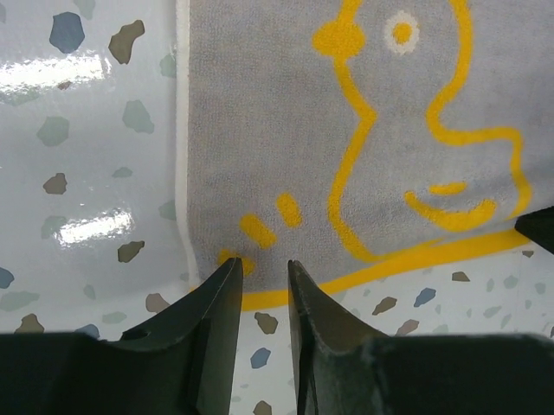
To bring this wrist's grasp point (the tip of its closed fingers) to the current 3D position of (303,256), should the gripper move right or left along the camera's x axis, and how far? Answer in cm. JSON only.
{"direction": "right", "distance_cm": 2.0}

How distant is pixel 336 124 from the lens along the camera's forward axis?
0.175 metres

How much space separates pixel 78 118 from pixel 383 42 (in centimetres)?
14.9

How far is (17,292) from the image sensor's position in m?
0.159

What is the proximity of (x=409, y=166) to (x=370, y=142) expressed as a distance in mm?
29

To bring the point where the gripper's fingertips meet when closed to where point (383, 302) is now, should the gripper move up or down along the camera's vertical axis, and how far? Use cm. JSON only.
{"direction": "down", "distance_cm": 3.8}

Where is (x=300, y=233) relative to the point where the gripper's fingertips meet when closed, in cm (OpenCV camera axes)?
(1.8, -1.2, 3.6)

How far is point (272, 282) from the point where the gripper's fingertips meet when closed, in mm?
44

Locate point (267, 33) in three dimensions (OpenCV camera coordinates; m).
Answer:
(-0.007, -0.081, 0.154)

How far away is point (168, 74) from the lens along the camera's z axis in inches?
5.93

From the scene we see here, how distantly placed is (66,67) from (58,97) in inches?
0.51

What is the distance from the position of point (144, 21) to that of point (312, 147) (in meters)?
0.094

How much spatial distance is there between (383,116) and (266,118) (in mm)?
64

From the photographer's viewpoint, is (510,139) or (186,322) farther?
(510,139)

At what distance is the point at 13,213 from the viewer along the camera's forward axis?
0.149m

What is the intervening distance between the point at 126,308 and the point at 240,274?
79mm

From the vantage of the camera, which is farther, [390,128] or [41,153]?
[390,128]

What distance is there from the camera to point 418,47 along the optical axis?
0.175 meters

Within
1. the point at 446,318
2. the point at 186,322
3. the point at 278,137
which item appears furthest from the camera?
the point at 446,318

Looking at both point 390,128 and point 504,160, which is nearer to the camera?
point 390,128

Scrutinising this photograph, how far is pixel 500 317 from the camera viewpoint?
0.875ft

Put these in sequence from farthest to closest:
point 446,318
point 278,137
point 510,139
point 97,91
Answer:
point 446,318 → point 510,139 → point 278,137 → point 97,91

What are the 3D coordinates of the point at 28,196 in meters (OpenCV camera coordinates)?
(-0.113, -0.006, 0.149)

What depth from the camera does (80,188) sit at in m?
0.154

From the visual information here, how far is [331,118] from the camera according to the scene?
174 millimetres

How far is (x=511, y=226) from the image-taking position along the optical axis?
23.3 cm

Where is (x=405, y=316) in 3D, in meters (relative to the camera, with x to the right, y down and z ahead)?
(0.087, 0.075, 0.236)
